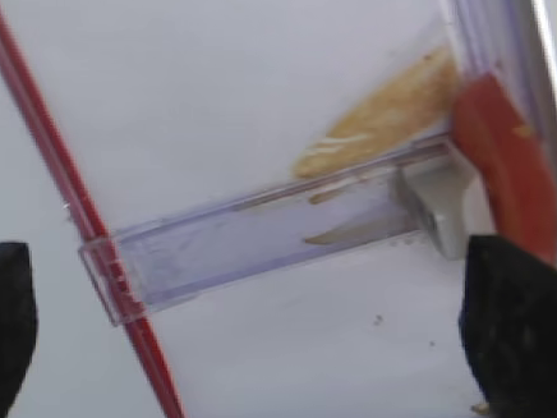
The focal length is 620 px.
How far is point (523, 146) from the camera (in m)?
0.188
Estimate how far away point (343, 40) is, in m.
0.233
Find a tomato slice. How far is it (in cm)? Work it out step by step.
Position in the image: (489, 131)
Edge pixels: (469, 85), (555, 260)
Size in the image = √((555 − 469)² + (260 − 85)²) = 195 px
Physical size ≈ 6.1 cm
Distance from the camera = focal length × physical size / size in the image = 620 × 6.1 / 195 = 19.4 cm
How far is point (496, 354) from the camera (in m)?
0.108
